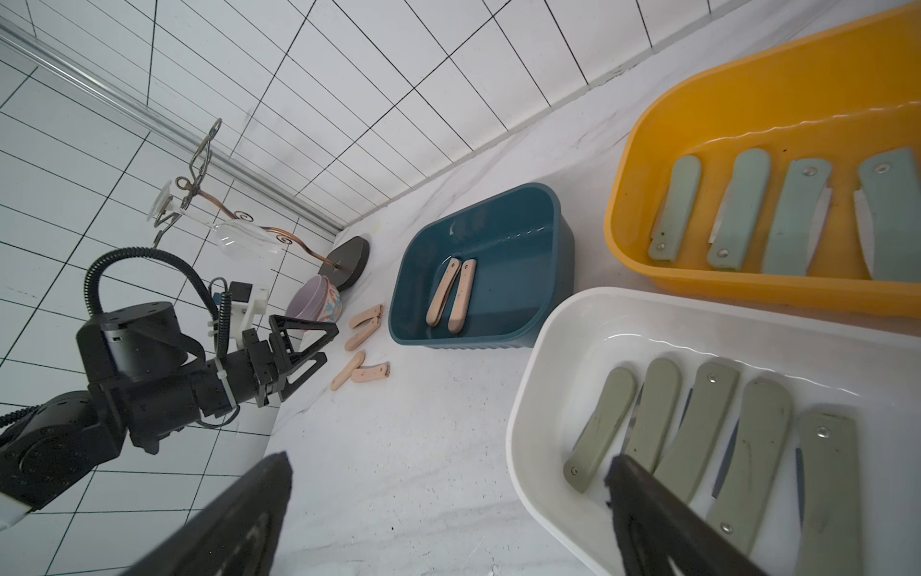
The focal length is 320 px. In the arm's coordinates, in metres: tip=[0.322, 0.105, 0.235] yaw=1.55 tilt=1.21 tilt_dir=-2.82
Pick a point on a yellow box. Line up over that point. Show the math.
Yellow box: at (823, 97)
Going straight down, the gripper lands at: (652, 508)
Gap right in the image ≈ 0.192 m
Gap up in the image ≈ 0.222 m
Image right, in the arm's axes = (cos(yaw), sin(yaw)) = (cos(1.55), sin(1.55)) = (0.021, 1.000)
Image up, in the arm's axes = (-sin(yaw), cos(yaw)) = (-1.000, 0.021)
Move = gap right * image right + gap up * image up = 0.192 * (0.021, 1.000) + 0.222 * (-1.000, 0.021) = (-0.218, 0.197) m
Target = tip + move = (0.322, 0.105) + (-0.218, 0.197) = (0.104, 0.302) m
Length of the move = sqrt((-0.218)^2 + 0.197^2) = 0.294 m
Lined up already (within 0.02 m)? 0.294 >= 0.02, so no
